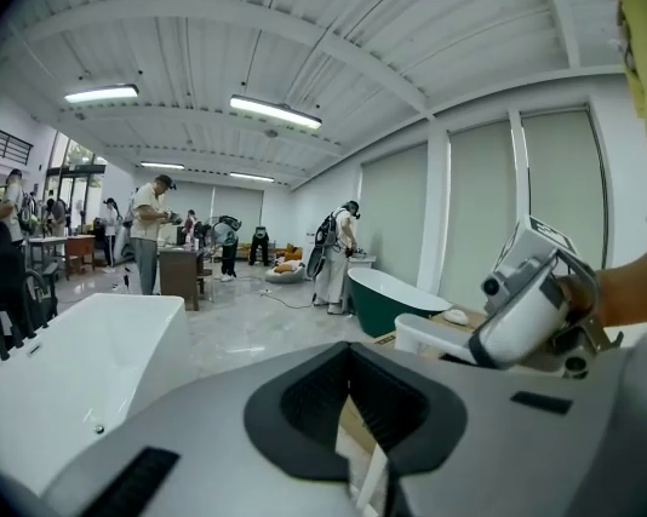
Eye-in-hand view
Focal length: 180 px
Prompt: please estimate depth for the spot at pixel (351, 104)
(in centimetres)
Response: It's 203.0 centimetres away.

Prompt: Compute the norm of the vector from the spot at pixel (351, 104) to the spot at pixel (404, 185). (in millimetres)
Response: I'd say 1387 millimetres.

